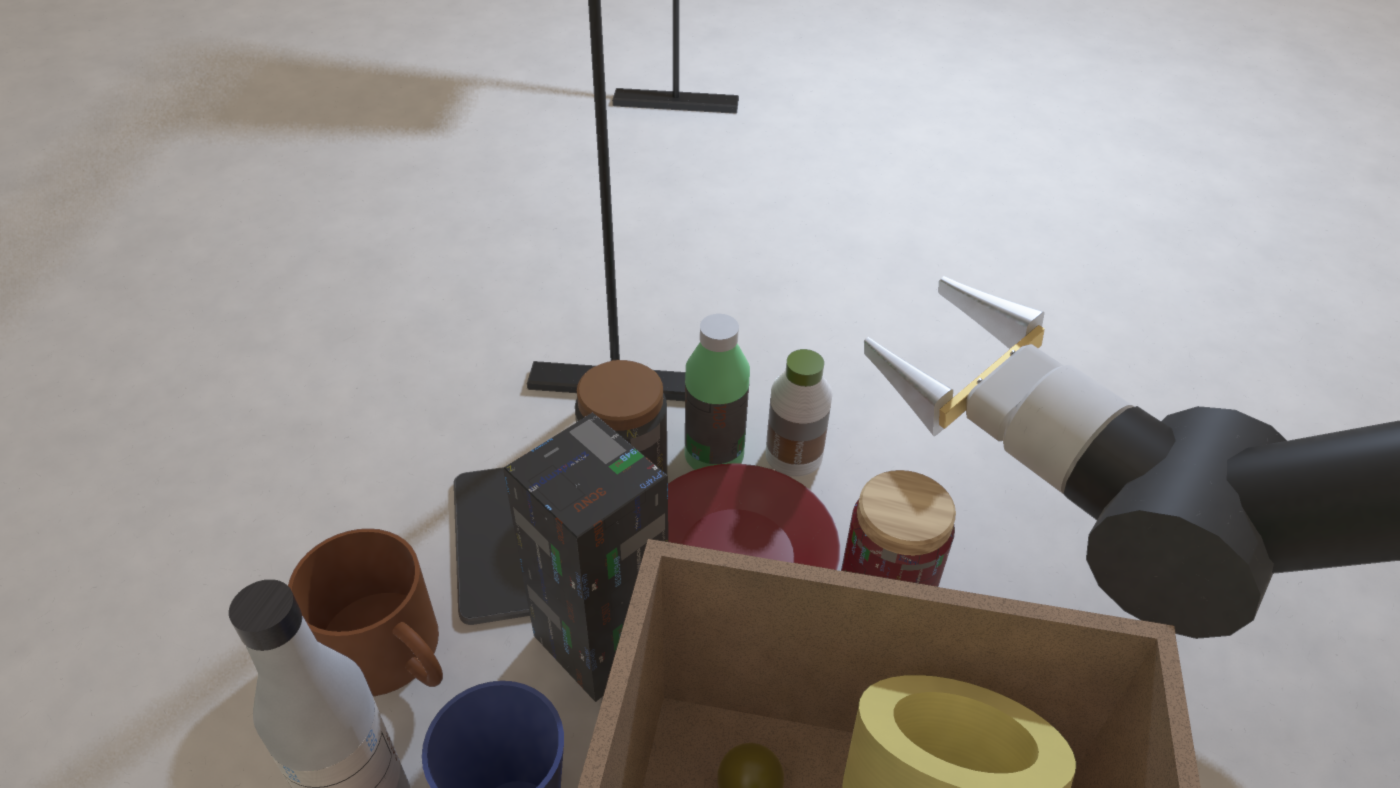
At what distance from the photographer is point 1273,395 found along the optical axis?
0.938 metres

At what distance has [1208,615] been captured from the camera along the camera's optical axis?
1.959 feet

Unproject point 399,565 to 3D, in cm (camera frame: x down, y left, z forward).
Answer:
(12.5, 21.8, 73.4)

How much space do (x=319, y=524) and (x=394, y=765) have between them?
0.859 ft

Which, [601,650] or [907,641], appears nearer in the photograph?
[907,641]

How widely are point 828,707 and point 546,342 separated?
1.507 ft

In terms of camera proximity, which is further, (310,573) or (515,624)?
(515,624)

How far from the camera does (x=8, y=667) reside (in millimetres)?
720

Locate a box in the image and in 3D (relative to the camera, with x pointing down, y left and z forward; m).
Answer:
[584, 541], at (0.085, 0.067, 0.582)

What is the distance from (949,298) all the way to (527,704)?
1.393ft

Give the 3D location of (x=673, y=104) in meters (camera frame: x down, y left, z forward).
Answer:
(-0.368, 0.034, 1.284)

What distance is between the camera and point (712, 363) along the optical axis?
779 mm

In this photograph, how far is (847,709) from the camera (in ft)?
2.204

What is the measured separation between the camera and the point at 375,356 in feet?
3.135

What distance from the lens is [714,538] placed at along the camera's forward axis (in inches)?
31.73

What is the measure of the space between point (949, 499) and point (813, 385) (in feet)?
0.513

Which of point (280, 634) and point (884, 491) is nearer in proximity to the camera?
point (280, 634)

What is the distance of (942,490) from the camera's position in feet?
2.282

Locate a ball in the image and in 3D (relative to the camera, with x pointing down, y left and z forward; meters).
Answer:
[750,768], at (0.233, -0.031, 0.629)
